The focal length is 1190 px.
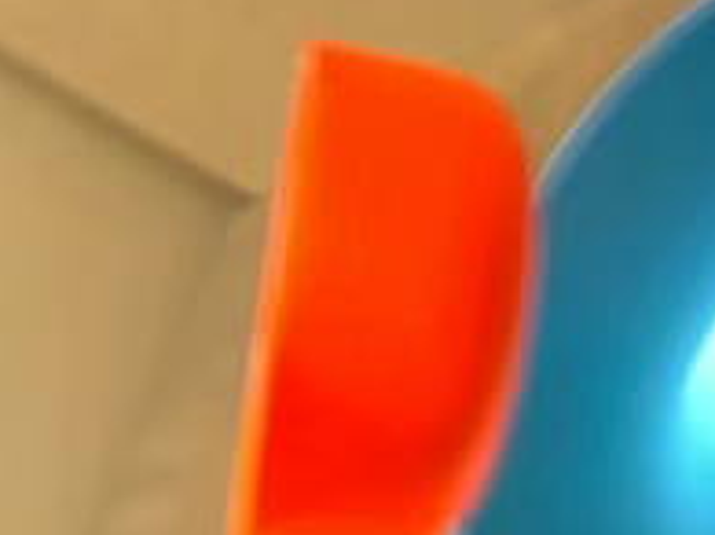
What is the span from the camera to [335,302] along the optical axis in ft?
0.409

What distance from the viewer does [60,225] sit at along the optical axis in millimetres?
960

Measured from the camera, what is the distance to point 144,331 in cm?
99.1

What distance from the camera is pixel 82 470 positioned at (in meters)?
0.953

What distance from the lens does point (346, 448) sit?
0.406 ft

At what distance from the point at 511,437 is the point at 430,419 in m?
0.201

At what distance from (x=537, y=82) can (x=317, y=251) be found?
0.516 metres

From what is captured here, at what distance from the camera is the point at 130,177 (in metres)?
0.988

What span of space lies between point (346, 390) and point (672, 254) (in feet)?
0.745

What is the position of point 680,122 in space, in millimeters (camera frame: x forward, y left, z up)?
(318, -83, 37)

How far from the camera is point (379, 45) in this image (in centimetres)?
74.0

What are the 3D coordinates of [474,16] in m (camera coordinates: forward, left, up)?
(0.685, -0.065, 0.140)

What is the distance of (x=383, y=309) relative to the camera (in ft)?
0.411

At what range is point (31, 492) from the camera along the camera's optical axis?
3.053 feet

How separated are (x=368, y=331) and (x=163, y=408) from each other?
816 millimetres

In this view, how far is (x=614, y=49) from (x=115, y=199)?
525 millimetres

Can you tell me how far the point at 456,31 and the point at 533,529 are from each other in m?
0.446

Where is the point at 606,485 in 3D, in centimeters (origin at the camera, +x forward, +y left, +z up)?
(32.0, -6.6, -5.8)
